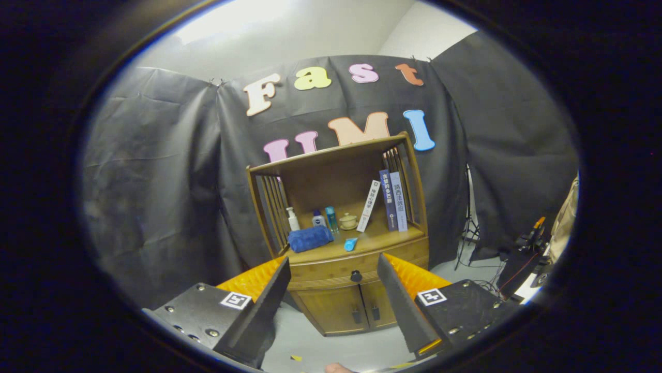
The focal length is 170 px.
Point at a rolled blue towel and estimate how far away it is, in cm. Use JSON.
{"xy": [309, 238], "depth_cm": 63.0}
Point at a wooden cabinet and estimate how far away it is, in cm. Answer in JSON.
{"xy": [339, 243], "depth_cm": 63.8}
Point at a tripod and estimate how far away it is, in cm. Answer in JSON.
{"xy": [468, 228], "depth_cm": 103.6}
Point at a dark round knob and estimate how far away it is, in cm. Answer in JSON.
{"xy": [356, 276], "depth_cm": 50.1}
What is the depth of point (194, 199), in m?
0.59
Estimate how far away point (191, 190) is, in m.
0.58
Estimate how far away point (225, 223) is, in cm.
76.4
